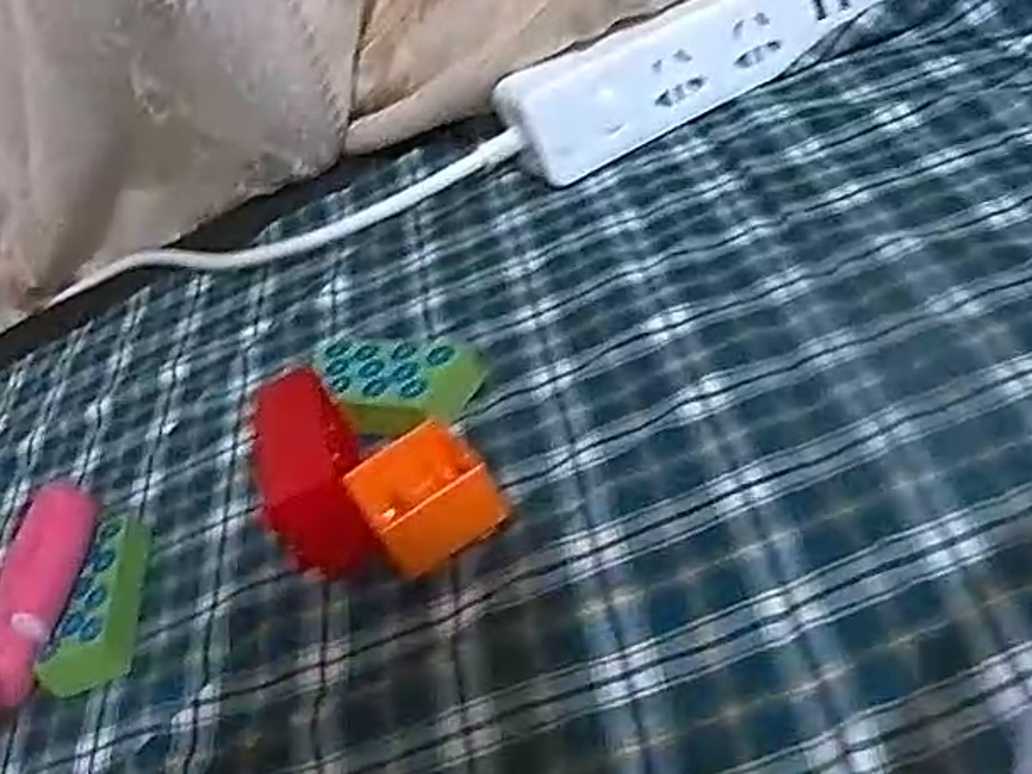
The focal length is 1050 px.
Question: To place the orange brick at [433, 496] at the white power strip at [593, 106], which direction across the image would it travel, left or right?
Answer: right

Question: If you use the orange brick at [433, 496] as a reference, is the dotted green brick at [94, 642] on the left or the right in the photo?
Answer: left

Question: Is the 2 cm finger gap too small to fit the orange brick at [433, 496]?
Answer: yes

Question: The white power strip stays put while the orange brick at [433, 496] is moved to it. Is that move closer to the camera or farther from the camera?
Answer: farther

